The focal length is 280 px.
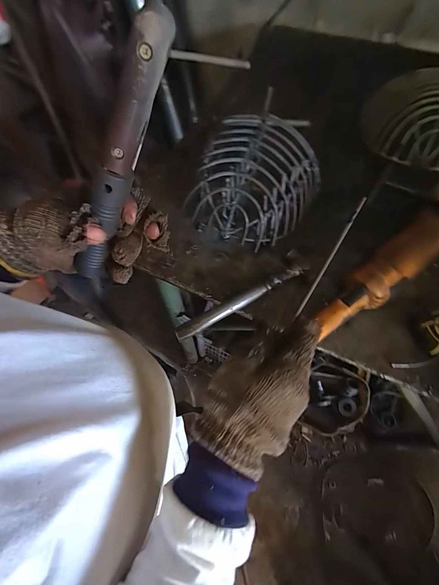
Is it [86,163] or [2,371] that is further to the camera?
[86,163]

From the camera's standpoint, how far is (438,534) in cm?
98.1

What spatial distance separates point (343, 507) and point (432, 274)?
39.92 inches

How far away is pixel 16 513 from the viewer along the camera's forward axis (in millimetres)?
148

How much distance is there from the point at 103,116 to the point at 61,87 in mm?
138

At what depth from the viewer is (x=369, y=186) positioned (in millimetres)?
565

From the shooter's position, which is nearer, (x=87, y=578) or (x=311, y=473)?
(x=87, y=578)

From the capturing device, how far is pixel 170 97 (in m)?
1.082

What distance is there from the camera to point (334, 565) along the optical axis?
98.6cm

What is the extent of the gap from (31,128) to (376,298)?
1.371 m

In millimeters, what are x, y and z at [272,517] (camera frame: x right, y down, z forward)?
(193, 818, 1024)

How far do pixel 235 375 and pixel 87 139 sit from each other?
1212 millimetres

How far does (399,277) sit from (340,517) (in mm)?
1084

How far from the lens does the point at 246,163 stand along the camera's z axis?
418 millimetres

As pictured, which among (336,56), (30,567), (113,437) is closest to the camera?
(30,567)

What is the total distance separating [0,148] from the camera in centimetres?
78.4

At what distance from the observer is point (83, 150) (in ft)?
3.793

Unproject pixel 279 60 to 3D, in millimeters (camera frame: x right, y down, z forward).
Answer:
(197, -762, 927)

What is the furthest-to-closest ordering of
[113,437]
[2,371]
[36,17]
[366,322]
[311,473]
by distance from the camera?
1. [311,473]
2. [36,17]
3. [366,322]
4. [113,437]
5. [2,371]

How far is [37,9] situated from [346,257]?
0.930 m

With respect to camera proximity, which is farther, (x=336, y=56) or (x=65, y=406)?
(x=336, y=56)

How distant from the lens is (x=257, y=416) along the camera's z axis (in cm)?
23.6

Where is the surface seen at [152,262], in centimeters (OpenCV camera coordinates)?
(-11.2, -5.1, 46.9)
